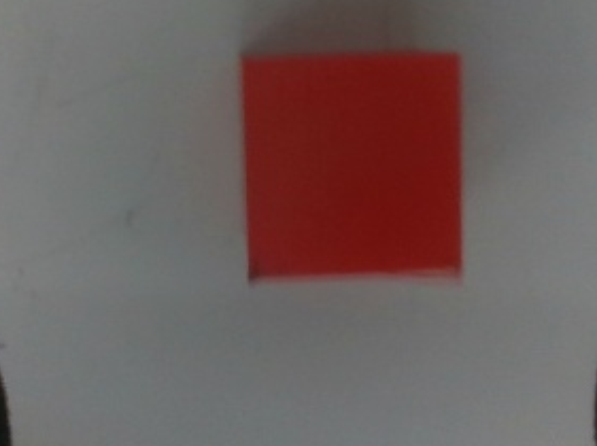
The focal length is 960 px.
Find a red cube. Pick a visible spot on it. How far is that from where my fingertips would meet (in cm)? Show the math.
Where the fingertips would meet: at (307, 414), depth ≈ 11.9 cm
Red cube: at (351, 166), depth ≈ 20.2 cm
Ahead = object depth - fingertip depth = 20.2 - 11.9 = 8.3 cm
Right of the fingertips ≈ 1.2 cm
Down from the fingertips ≈ -3.1 cm
Total distance = √(ahead² + right² + down²) = √(8.3² + 1.2² + (-3.1)²) = 8.9 cm
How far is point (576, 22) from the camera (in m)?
0.255
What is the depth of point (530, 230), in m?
0.262
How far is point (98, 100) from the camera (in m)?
0.254
